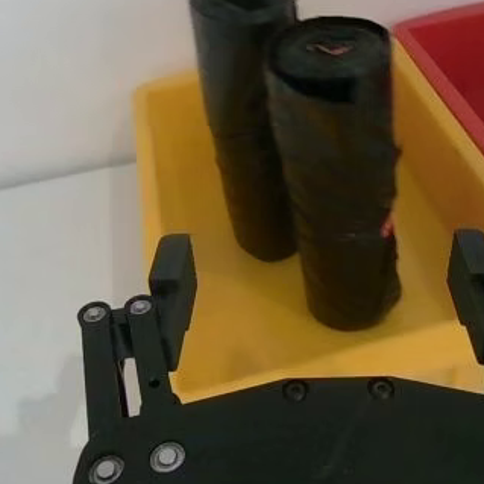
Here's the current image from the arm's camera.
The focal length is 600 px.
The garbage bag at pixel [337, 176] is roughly 4.7 cm across.
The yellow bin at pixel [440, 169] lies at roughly 35.8 cm from the camera.
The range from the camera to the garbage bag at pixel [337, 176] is 24.3 cm.
